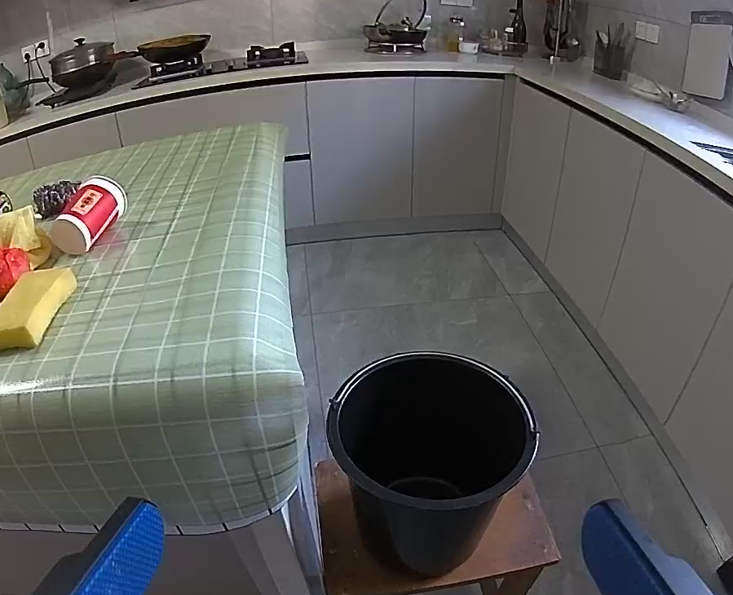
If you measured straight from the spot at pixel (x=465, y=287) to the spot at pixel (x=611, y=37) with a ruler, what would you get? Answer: Best guess: 117 cm.
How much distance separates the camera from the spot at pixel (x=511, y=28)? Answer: I'd say 183 cm.
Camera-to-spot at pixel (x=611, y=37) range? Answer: That's 160 cm.
